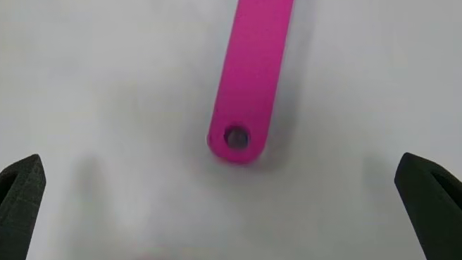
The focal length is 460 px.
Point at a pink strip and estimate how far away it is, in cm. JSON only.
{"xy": [249, 78], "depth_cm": 16.0}
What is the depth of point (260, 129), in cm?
15.6
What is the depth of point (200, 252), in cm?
15.9
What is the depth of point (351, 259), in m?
0.160
